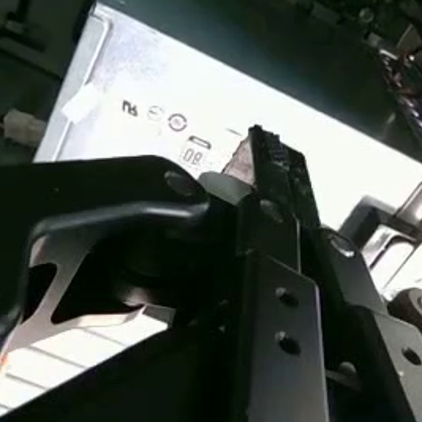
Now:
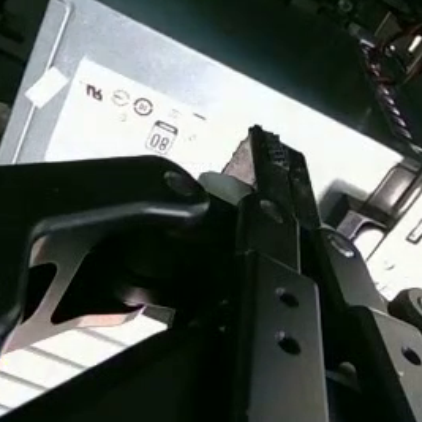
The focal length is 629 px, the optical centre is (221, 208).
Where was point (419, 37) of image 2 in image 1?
out of view
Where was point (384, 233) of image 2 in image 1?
[414, 246]
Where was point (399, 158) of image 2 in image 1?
out of view
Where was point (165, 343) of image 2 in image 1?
on the gripper
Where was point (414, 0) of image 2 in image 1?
out of view
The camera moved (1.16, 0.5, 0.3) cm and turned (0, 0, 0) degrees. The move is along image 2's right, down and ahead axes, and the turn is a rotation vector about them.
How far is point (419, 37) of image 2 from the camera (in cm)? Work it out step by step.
Same point in image 1: out of view, so can't triangulate
Depth: about 30.5 cm
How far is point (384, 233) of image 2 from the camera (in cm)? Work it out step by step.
Same point in image 1: (414, 246)
Lens distortion: small
Without the rotation = (414, 246) rotated by (0, 0, 0) degrees = (414, 246)
Parallax in x = 414 - 384 = 30 px
Pixels from centre = 414 - 221 = 193 px
Depth = (focal length * move right - pixels from centre * move ahead) / parallax = (629 * 1.16 - 193 * 0.3) / 30 = (729.64 - 57.9) / 30 = 671.74 / 30 = 22.4 cm
